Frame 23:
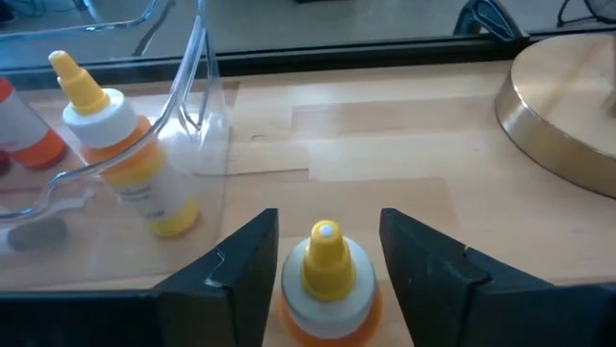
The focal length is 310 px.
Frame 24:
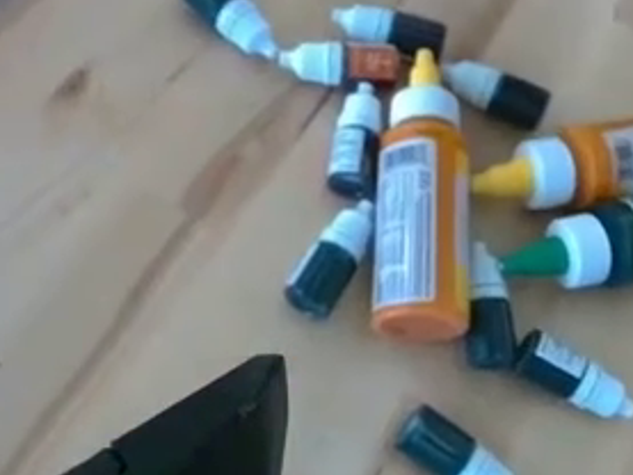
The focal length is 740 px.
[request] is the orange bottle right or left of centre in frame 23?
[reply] Left.
